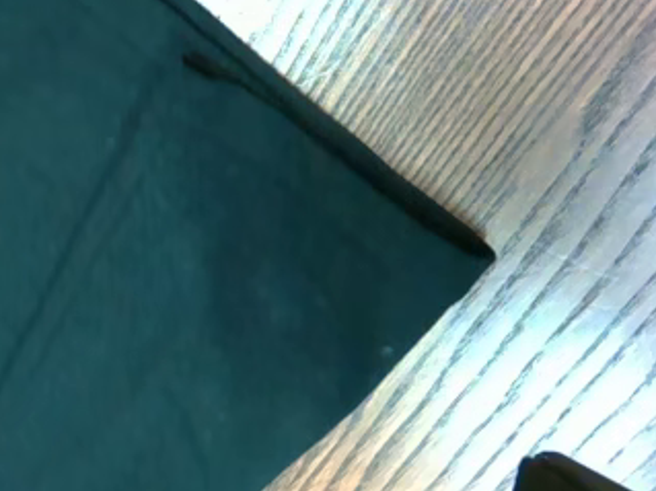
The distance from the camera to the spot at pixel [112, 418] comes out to 24 centimetres.
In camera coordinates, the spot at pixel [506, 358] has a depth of 23 centimetres.
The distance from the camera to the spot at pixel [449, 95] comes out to 20 centimetres.
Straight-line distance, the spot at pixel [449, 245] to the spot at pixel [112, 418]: 14 centimetres.
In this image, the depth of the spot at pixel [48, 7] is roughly 20 centimetres.
